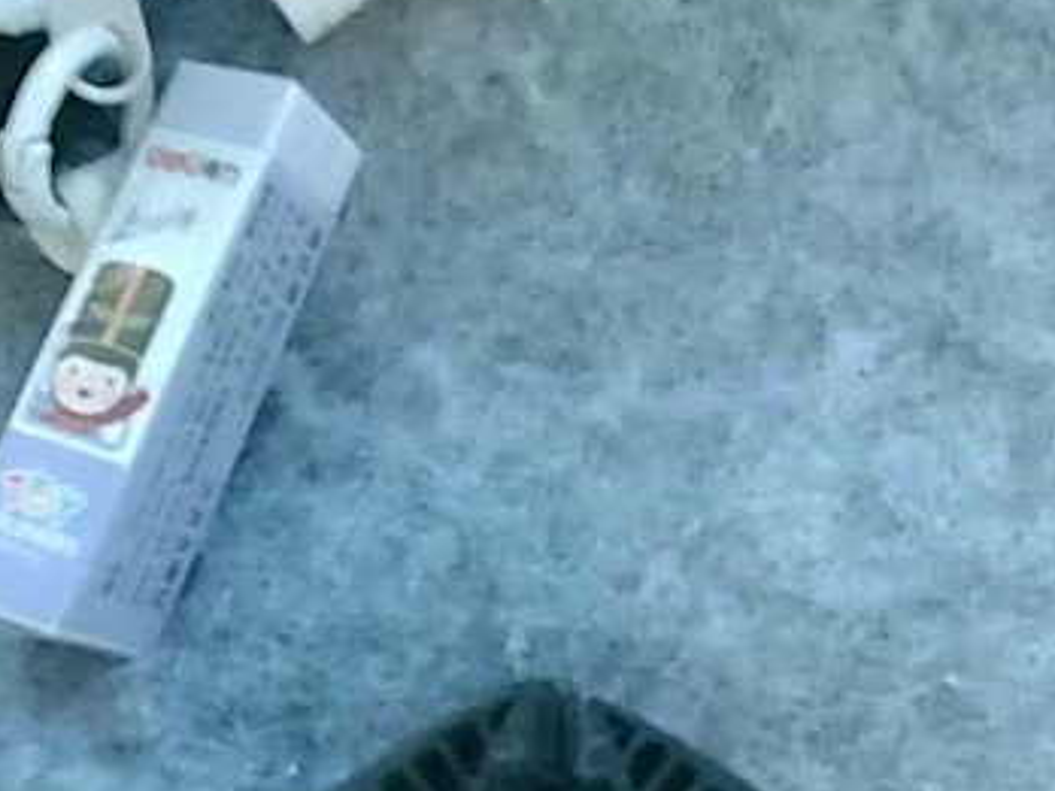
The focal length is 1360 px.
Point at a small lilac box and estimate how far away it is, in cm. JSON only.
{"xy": [153, 359], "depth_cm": 13.3}
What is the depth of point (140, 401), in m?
0.13
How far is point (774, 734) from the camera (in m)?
0.14
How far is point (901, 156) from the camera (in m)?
0.15
